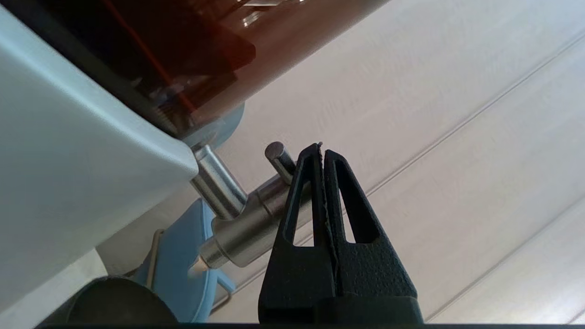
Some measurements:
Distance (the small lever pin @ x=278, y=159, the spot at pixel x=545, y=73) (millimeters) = 1188
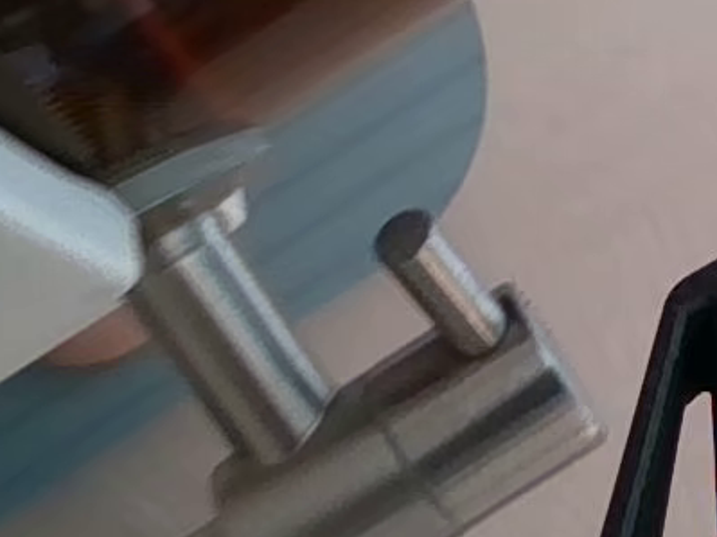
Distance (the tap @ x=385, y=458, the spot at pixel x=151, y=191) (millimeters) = 48
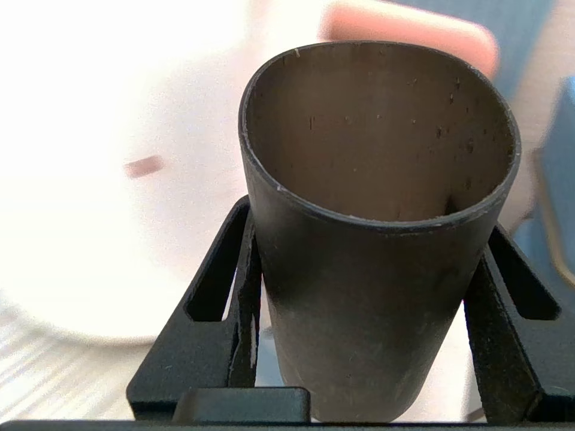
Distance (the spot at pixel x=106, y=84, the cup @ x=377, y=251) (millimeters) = 124
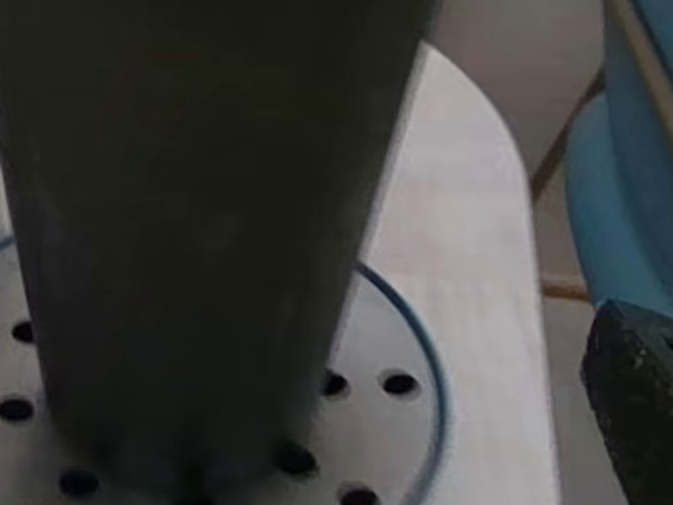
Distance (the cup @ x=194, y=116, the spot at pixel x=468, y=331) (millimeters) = 187
